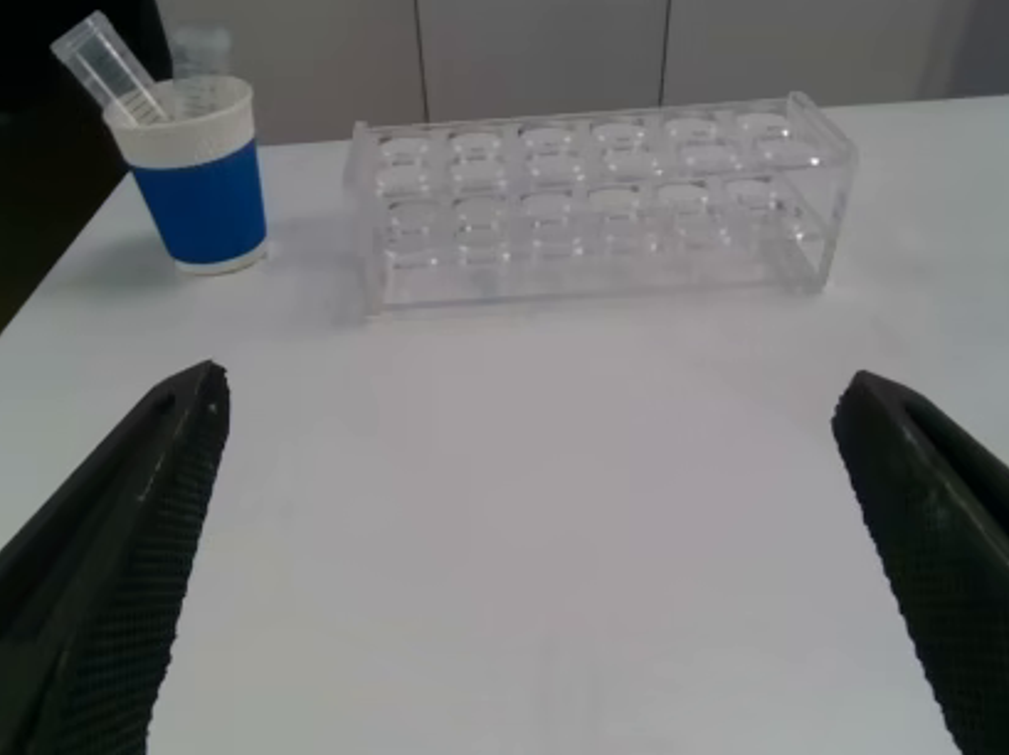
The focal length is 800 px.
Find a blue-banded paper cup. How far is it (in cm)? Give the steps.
Pixel: (188, 154)
Opposite edges: (183, 121), (225, 273)
Span in the image = √((225 − 183)² + (273 − 121)²) = 158 px
Physical span ≈ 8.8 cm
Distance from the camera = focal length × physical span / span in the image = 800 × 8.8 / 158 = 44.6 cm
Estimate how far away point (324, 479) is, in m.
0.326
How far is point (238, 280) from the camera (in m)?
0.457
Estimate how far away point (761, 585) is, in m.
0.271
